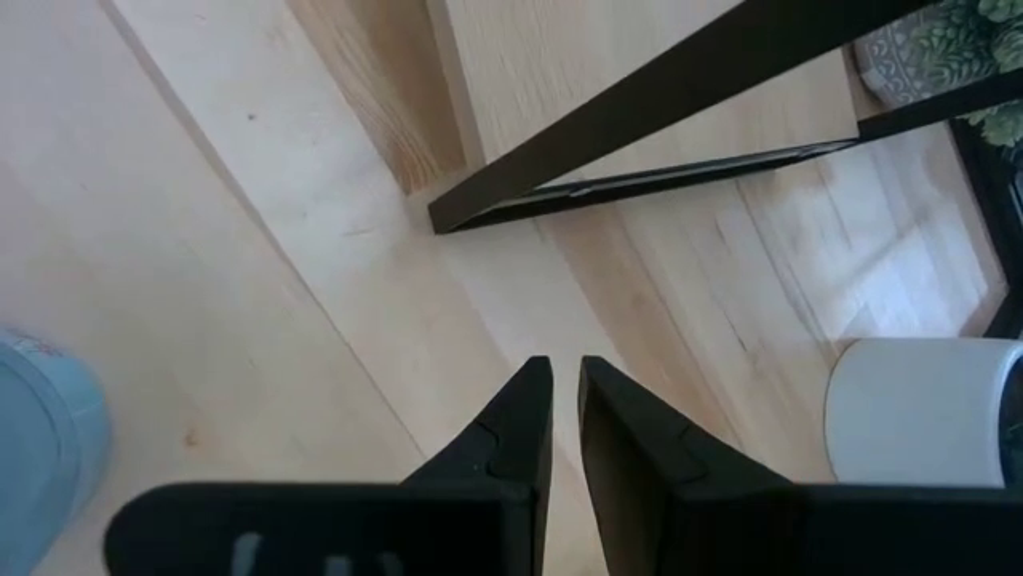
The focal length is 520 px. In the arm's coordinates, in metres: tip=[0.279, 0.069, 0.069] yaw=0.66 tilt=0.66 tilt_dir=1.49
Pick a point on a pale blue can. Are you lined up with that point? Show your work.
Pale blue can: pixel (39, 440)
Where the gripper would land if it went straight down: (438, 365)
Gap right in the image ~ -0.098 m
Gap up in the image ~ -0.014 m
Image right, in the arm's axes = (cos(yaw), sin(yaw)) = (cos(0.66), sin(0.66)) = (0.790, 0.613)
Image up, in the arm's axes = (-sin(yaw), cos(yaw)) = (-0.613, 0.790)
Move = gap right * image right + gap up * image up = -0.098 * (0.790, 0.613) + (-0.014) * (-0.613, 0.790) = (-0.069, -0.071) m
New position = tip + move = (0.279, 0.069) + (-0.069, -0.071) = (0.210, -0.002) m
Length of the move = sqrt((-0.069)**2 + (-0.071)**2) = 0.099 m
Lined up (within 0.02 m)? 0.099 >= 0.02, so no
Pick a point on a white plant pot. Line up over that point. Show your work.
White plant pot: pixel (926, 407)
Where the gripper would land if it went straight down: (438, 365)
Gap right in the image ~ 0.227 m
Gap up in the image ~ -0.021 m
Image right, in the arm's axes = (cos(yaw), sin(yaw)) = (cos(0.66), sin(0.66)) = (0.790, 0.613)
Image up, in the arm's axes = (-sin(yaw), cos(yaw)) = (-0.613, 0.790)
Move = gap right * image right + gap up * image up = 0.227 * (0.790, 0.613) + (-0.021) * (-0.613, 0.790) = (0.192, 0.123) m
New position = tip + move = (0.279, 0.069) + (0.192, 0.123) = (0.471, 0.192) m
Length of the move = sqrt(0.192**2 + 0.123**2) = 0.228 m
Lined up before moving (within 0.02 m)? 0.228 >= 0.02, so no
